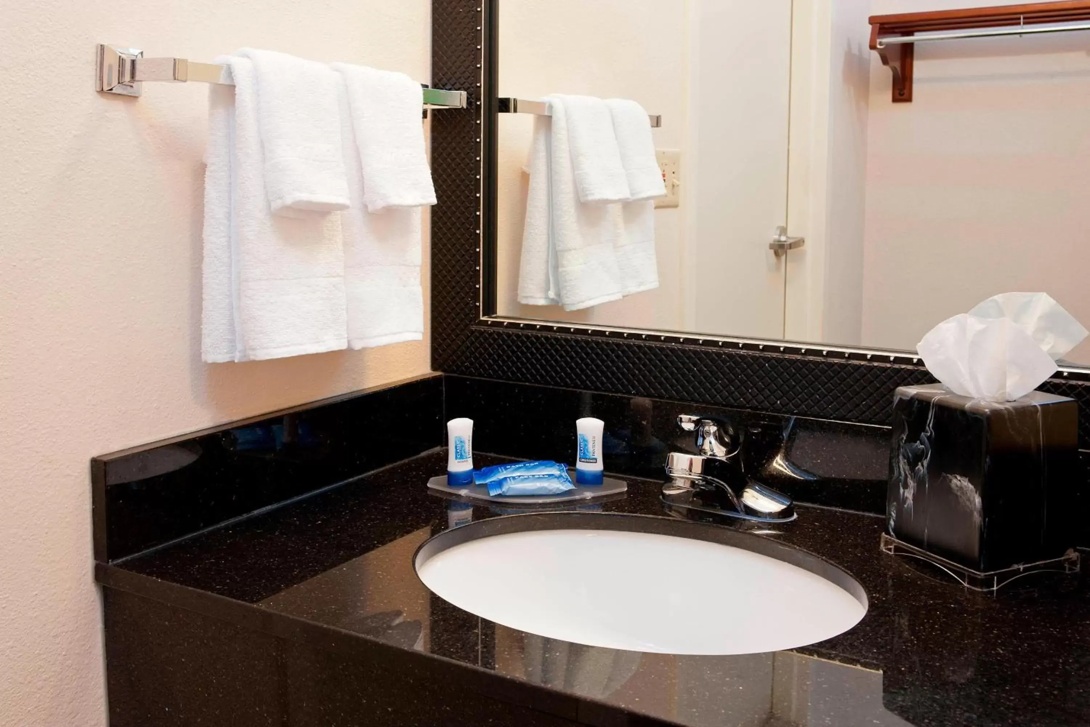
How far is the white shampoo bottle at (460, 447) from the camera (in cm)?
134.6
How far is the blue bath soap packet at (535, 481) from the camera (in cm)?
130.0
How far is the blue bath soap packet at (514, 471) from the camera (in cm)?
133.4
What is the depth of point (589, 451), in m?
1.345
